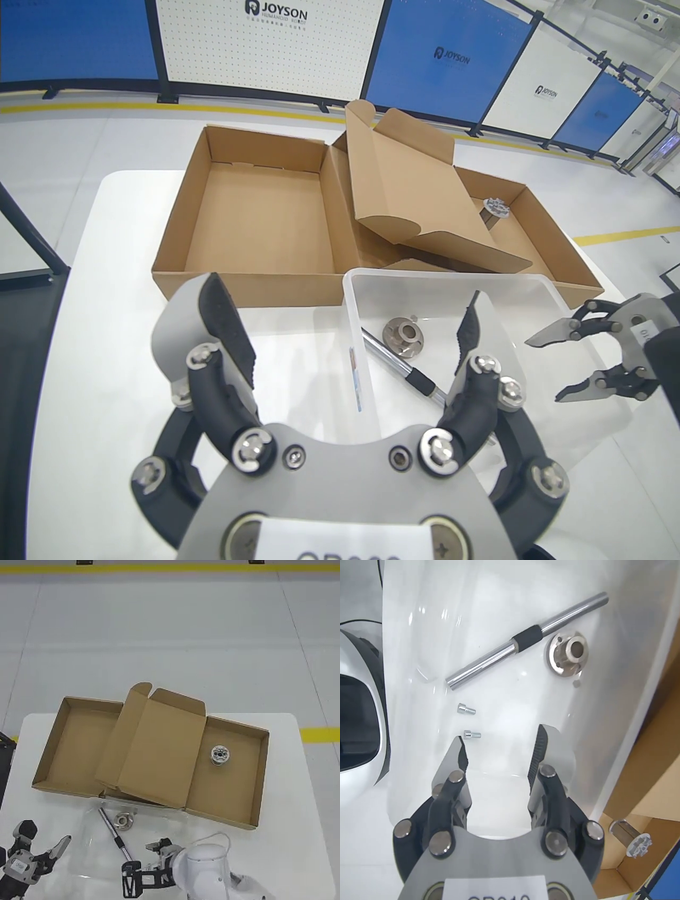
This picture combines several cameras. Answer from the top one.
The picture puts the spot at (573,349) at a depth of 30.3 centimeters.
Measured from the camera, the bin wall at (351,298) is 25.3 centimeters away.
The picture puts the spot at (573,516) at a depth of 24.7 centimeters.
